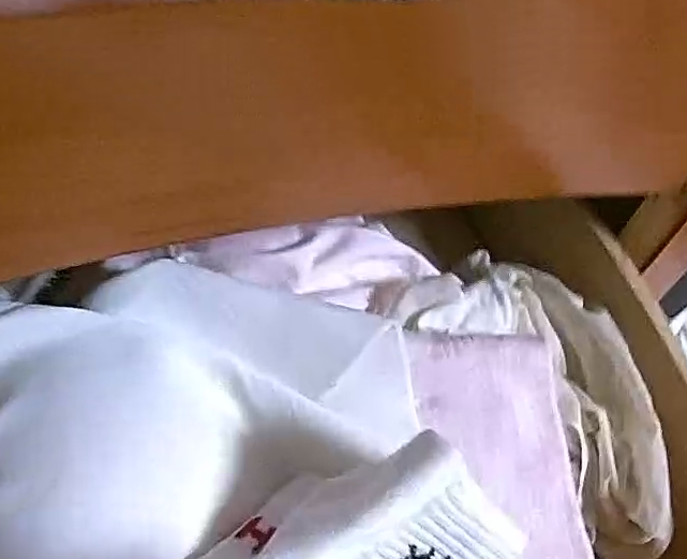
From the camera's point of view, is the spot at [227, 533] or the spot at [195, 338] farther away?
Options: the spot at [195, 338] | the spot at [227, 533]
the spot at [195, 338]
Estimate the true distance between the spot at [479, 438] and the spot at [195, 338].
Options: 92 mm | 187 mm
92 mm
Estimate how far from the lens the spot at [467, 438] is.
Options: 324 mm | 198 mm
198 mm
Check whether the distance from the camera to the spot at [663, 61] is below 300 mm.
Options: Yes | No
Yes
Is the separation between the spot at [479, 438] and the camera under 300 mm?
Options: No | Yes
Yes
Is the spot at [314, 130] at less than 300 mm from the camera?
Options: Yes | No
Yes
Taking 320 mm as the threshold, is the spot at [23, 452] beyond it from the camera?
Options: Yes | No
No
